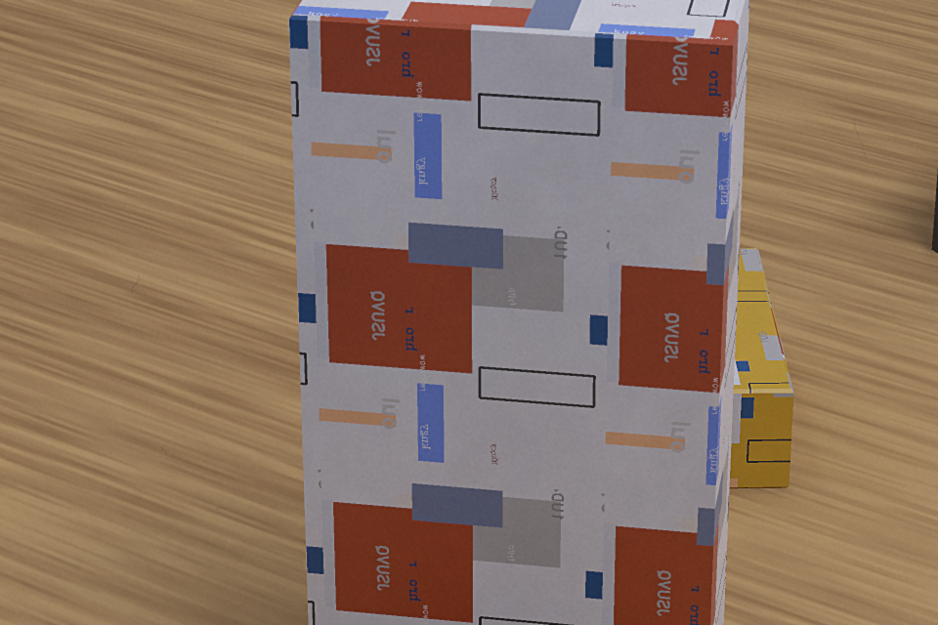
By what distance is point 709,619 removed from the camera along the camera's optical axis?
60.2 cm

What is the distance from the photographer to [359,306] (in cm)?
58.4

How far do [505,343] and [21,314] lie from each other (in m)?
0.280

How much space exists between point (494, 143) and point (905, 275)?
0.311 m

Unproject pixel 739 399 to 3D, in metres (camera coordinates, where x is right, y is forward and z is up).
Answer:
(0.067, 0.727, -0.022)

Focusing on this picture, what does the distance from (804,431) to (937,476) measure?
1.55 inches

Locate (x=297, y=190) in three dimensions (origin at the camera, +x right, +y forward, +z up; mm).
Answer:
(-34, 575, 24)

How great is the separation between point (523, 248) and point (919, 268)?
306 millimetres

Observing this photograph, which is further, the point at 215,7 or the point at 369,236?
the point at 215,7

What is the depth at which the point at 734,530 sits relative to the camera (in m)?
0.720

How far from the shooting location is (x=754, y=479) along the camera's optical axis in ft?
2.417

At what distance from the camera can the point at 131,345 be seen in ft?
2.662

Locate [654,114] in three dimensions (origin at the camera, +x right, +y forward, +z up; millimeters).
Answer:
(35, 555, 37)

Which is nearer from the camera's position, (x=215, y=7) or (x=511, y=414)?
(x=511, y=414)

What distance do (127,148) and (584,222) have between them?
39.2cm

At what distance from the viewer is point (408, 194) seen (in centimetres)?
57.1

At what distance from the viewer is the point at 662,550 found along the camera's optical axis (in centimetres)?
59.7

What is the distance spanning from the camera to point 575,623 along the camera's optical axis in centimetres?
60.8

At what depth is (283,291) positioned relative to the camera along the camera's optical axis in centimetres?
84.1

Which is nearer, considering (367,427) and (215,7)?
(367,427)

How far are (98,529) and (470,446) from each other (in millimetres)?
159
